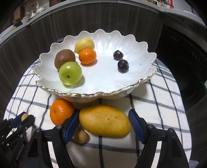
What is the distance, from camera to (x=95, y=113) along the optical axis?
99 mm

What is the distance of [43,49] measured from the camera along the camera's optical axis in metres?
0.667

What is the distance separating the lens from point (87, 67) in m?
0.197

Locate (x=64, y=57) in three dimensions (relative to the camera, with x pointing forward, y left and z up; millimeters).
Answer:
(156, 91, 72)

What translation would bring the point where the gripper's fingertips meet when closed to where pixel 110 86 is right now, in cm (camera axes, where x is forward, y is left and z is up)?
(2.9, -1.1, 4.1)

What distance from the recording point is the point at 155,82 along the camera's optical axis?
181 millimetres

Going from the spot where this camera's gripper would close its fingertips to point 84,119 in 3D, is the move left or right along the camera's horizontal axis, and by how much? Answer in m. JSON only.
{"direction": "left", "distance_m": 0.028}

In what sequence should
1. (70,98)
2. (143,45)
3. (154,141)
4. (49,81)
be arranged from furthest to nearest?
(143,45)
(49,81)
(70,98)
(154,141)

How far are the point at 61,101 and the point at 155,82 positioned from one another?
0.217 metres

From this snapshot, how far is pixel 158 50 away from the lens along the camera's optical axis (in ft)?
1.758

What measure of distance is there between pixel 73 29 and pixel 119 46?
59.5cm

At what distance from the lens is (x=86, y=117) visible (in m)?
0.096

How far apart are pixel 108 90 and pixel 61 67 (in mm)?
103

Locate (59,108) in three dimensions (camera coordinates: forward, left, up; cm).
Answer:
(9.8, 6.4, -2.8)

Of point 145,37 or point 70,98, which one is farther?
point 145,37

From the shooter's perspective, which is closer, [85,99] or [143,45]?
[85,99]

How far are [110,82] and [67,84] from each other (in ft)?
0.289

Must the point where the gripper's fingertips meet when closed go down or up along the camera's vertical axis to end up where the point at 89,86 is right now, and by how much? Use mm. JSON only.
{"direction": "up", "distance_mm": 41}

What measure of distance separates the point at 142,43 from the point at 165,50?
0.473 m

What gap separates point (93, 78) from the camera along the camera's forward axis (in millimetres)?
175

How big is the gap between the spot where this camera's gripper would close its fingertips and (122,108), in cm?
3.5

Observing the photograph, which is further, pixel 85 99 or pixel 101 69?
pixel 101 69

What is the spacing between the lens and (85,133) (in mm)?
102

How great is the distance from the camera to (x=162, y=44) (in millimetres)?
448

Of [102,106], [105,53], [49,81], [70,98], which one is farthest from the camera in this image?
[105,53]

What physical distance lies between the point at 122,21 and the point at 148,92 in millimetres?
621

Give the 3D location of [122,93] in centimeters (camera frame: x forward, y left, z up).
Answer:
(9.1, -2.0, -0.5)
